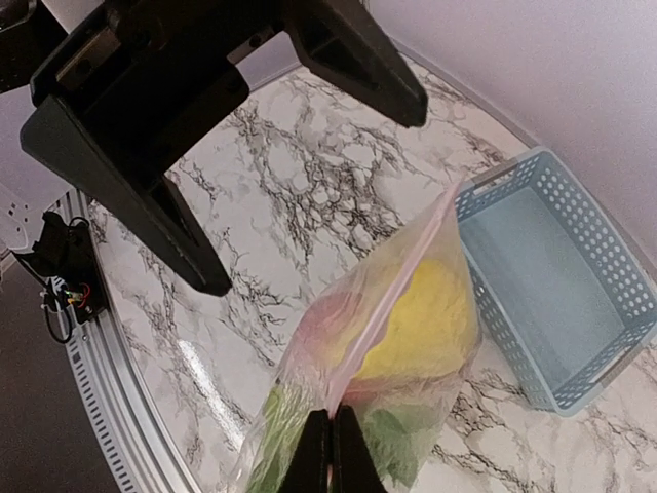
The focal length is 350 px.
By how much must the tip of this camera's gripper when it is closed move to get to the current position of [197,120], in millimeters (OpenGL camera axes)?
(-52, 101, -38)

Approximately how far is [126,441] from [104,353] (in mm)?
140

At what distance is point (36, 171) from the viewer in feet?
1.822

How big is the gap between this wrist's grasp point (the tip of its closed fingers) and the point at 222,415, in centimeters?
37.5

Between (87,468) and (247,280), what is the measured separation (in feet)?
1.303

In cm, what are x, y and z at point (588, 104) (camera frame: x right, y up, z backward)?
(39.7, 20.6, -39.1)

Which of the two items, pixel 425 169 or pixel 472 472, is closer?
pixel 472 472

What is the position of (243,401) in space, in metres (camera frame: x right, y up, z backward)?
(-0.097, -0.198, -0.410)

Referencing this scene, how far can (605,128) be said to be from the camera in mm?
387

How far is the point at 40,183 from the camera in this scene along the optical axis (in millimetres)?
580

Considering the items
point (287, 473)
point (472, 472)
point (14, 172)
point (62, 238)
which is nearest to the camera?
point (287, 473)

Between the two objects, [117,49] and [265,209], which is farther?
[265,209]

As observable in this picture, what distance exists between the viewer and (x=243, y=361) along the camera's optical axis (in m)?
0.433

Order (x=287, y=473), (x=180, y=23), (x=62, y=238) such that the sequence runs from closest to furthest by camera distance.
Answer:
(x=287, y=473) → (x=180, y=23) → (x=62, y=238)

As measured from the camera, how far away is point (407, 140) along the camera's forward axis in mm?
551

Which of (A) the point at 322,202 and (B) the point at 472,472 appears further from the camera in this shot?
(A) the point at 322,202

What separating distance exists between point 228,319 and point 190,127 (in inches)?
14.46

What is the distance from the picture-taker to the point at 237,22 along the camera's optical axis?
0.111 metres

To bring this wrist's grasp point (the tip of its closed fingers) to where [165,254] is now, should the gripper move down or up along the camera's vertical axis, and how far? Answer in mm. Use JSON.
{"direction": "up", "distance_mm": 49}

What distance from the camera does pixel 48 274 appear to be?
44.3 centimetres

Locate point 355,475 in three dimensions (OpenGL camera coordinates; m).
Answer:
(0.007, -0.047, -0.061)

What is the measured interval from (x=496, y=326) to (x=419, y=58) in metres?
0.550

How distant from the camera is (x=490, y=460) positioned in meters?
0.336

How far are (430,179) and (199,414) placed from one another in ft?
1.532

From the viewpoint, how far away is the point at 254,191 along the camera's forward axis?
1.793 feet

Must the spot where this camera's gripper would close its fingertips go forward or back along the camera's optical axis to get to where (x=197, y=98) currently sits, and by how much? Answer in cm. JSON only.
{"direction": "forward", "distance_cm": 3.1}

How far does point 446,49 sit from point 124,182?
2.245 ft
